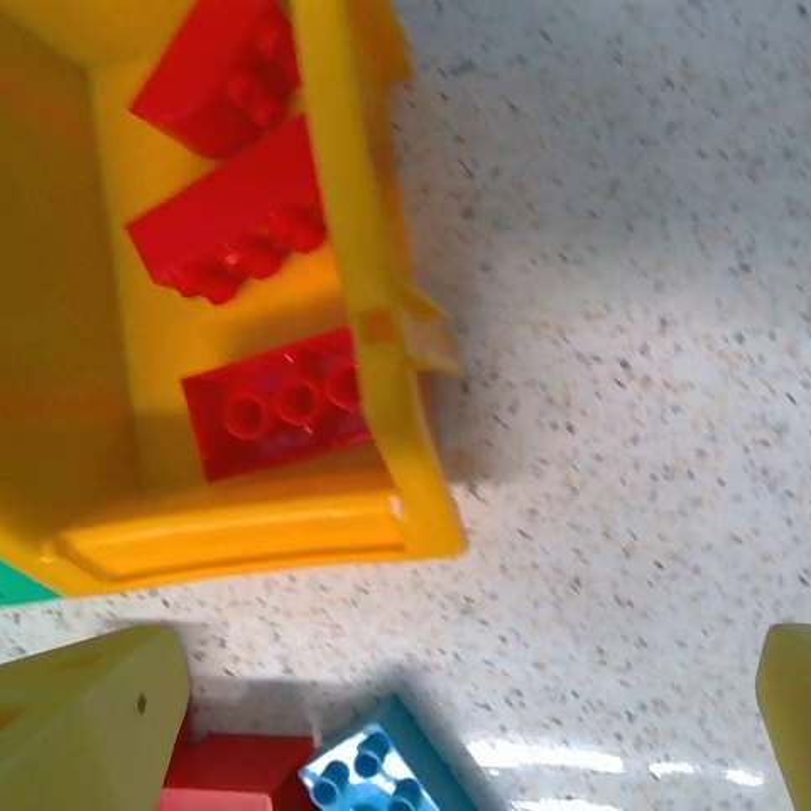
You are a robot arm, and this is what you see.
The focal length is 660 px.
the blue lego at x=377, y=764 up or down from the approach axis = down
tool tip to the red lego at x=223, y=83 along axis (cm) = 13.4
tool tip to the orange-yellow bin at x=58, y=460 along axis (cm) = 8.8
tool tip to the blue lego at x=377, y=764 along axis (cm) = 5.7
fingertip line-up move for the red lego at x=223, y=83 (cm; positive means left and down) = [6.7, -7.3]
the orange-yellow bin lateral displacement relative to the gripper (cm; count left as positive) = 11.3
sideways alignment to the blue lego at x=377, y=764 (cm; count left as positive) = 2.6
